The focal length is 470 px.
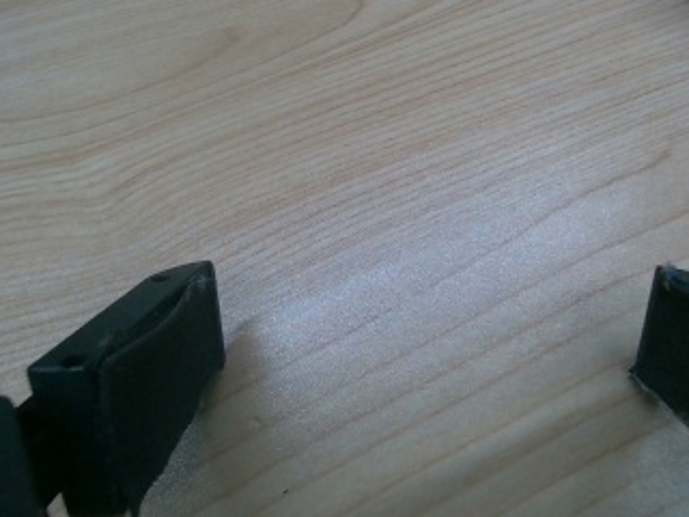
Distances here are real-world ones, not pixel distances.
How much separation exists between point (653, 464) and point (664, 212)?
60mm

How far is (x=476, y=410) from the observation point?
91mm

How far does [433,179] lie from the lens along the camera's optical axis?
0.117 meters

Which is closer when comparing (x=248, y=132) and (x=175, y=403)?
(x=175, y=403)

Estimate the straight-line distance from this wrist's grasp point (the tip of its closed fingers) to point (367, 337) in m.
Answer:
0.021

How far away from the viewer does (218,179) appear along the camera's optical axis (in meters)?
0.121

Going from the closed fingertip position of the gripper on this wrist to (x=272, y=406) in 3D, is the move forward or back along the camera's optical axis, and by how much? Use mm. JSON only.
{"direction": "back", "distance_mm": 17}

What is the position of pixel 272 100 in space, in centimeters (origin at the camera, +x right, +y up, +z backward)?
(-2.0, 4.4, -13.2)

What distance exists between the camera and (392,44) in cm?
14.1

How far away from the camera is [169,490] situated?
3.49 inches

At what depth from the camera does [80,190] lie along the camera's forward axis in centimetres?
12.2

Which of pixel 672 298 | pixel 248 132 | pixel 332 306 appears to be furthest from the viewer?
pixel 248 132

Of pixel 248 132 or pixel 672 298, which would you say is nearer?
pixel 672 298

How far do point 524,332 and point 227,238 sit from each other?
71 millimetres

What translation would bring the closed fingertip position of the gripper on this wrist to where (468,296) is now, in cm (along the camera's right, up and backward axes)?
(0.8, -0.2, 0.9)

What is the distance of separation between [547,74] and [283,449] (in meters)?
0.123

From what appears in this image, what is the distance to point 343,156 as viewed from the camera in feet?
0.400

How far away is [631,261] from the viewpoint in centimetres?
10.3

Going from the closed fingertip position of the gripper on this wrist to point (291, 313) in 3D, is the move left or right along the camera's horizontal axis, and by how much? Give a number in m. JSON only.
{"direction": "left", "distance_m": 0.031}

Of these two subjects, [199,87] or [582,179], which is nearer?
[582,179]

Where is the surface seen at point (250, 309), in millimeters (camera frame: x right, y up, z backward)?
(-20, -11, -104)

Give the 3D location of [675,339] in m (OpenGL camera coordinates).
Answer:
(0.054, -0.013, -0.072)

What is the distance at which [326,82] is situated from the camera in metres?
0.135

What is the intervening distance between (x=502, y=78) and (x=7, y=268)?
0.447 ft

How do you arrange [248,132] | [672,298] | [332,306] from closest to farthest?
[672,298] → [332,306] → [248,132]

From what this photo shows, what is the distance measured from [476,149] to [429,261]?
0.036 metres

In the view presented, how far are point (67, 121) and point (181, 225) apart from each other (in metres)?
0.050
